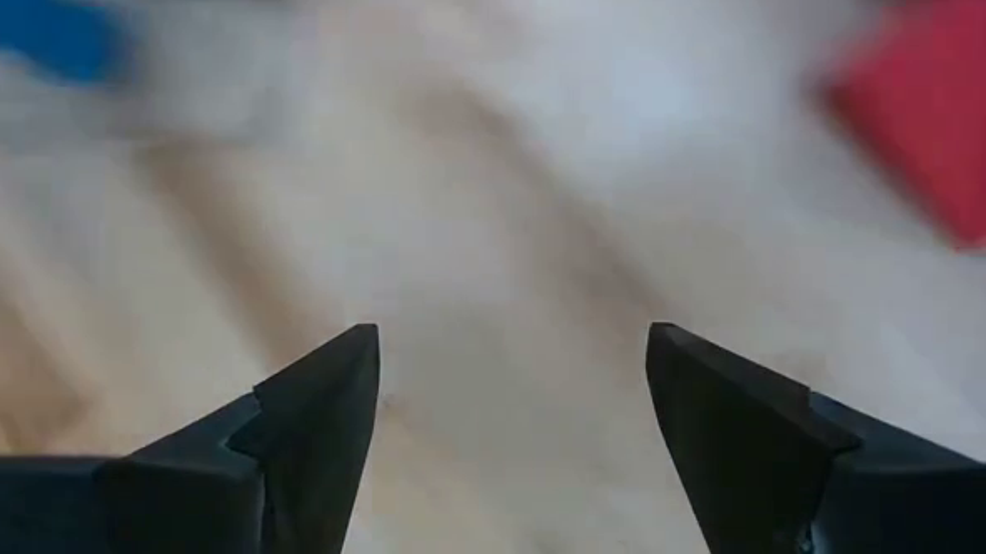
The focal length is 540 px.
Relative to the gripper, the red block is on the right.
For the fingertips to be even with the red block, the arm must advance 3.0 centimeters.
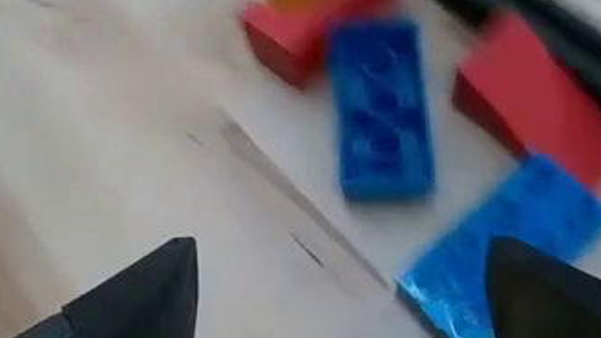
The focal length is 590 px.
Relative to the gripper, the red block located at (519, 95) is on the right.
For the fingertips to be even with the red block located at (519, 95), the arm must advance 10.5 centimeters.
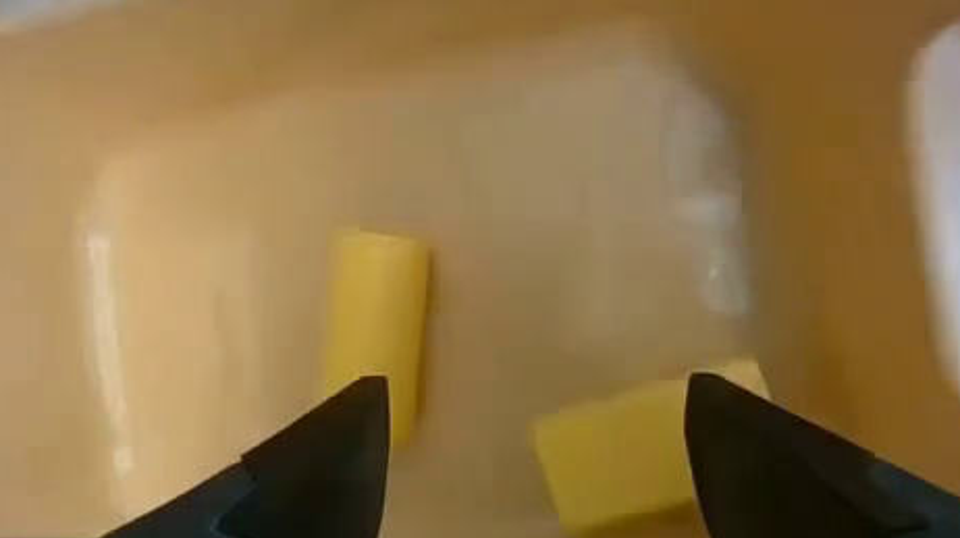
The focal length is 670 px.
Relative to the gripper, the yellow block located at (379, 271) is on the left.
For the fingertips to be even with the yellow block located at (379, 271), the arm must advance 9.8 centimeters.
